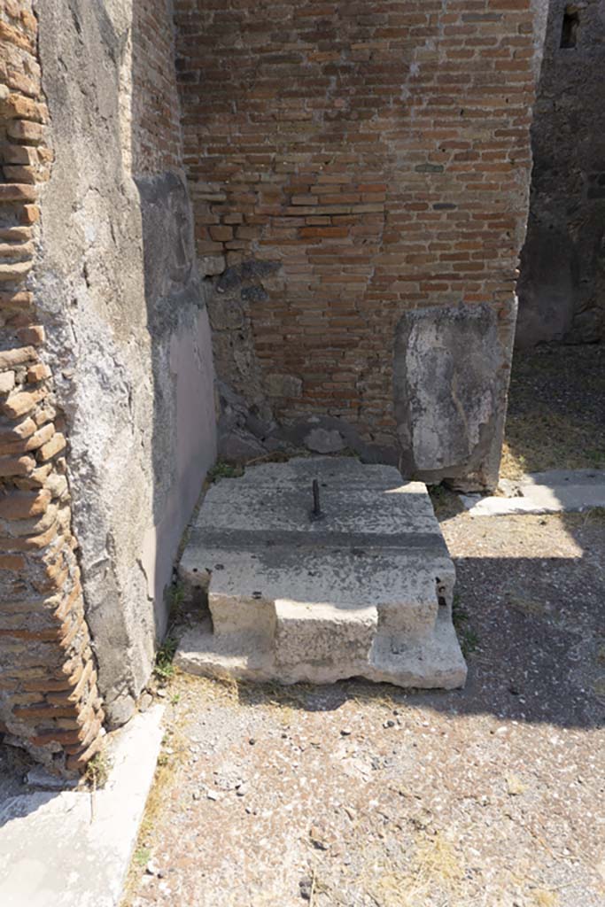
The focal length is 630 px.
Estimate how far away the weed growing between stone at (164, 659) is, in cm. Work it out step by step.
Opposite edges: (167, 636), (164, 682)
True size ≈ 22.7 cm
Apparent size = √((167 − 164)² + (682 − 636)²) = 46 px
Distance = focal length × true size ÷ apparent size = 630 × 22.7 ÷ 46 = 310.9 cm
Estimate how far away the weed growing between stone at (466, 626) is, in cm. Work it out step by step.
Opposite edges: (454, 594), (475, 652)
True size ≈ 33.9 cm
Apparent size = √((475 − 454)² + (652 − 594)²) = 62 px
Distance = focal length × true size ÷ apparent size = 630 × 33.9 ÷ 62 = 344.5 cm
